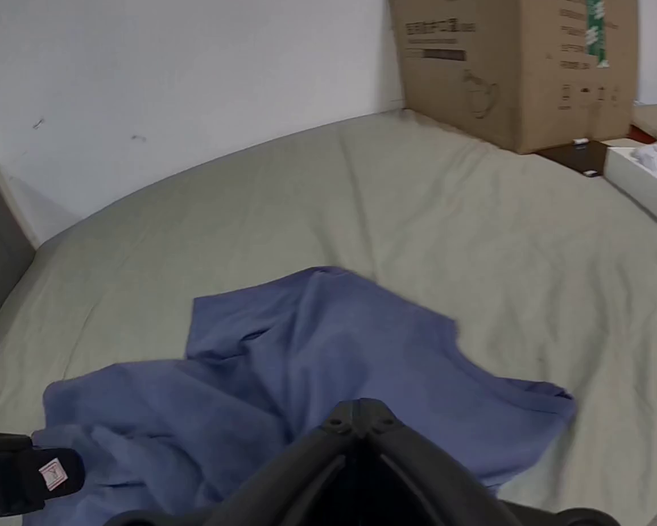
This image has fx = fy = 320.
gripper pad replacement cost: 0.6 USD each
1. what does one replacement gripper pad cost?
0.6 USD
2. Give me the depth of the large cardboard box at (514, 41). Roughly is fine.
49 cm
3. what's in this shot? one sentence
A crumpled blue garment lies on a pale sheet in front of a black gripper, with boxes at the back against a white wall.
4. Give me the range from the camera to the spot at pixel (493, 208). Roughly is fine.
46 cm
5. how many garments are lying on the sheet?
There is one garment on the sheet.
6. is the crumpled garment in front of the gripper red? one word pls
Blue
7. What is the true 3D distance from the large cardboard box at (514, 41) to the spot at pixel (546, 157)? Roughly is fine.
26 cm
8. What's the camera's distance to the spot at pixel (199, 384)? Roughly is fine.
29 cm
